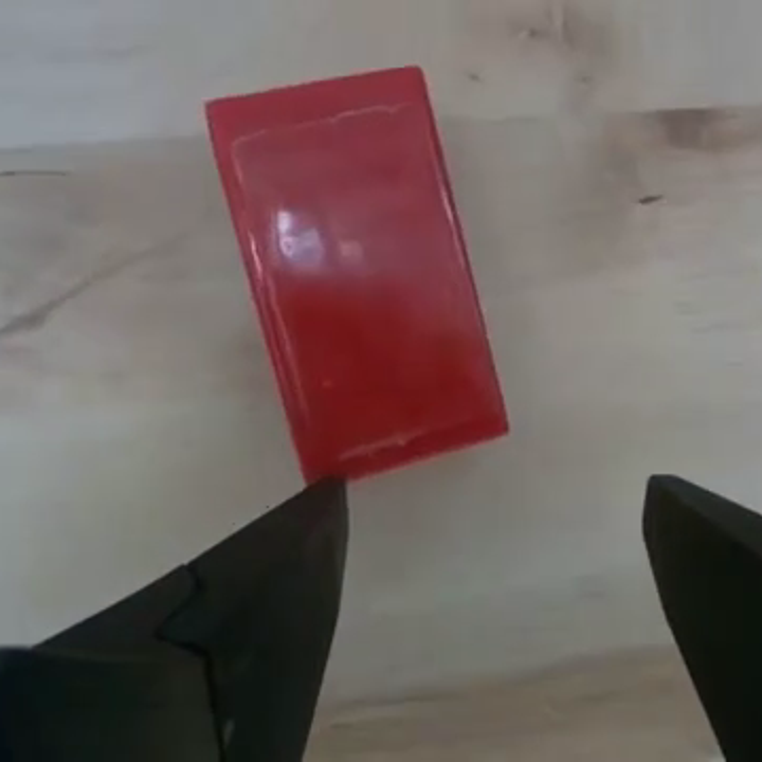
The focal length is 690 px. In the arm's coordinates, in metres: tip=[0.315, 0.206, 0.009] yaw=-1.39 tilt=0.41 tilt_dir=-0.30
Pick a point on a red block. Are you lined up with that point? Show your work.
Red block: at (327, 149)
Where the gripper would land: (472, 488)
Gap right in the image ≈ -0.027 m
Gap up in the image ≈ 0.057 m
Image right, in the arm's axes = (cos(yaw), sin(yaw)) = (cos(-1.39), sin(-1.39)) = (0.180, -0.984)
Image up, in the arm's axes = (-sin(yaw), cos(yaw)) = (0.984, 0.180)
Move = gap right × image right + gap up × image up = -0.027 × (0.180, -0.984) + 0.057 × (0.984, 0.180) = (0.051, 0.037) m
Target = tip + move = (0.315, 0.206) + (0.051, 0.037) = (0.366, 0.243) m
Length of the move = √(0.051² + 0.037²) = 0.063 m
Lined up (within 0.02 m)? 0.063 ≥ 0.02, so no
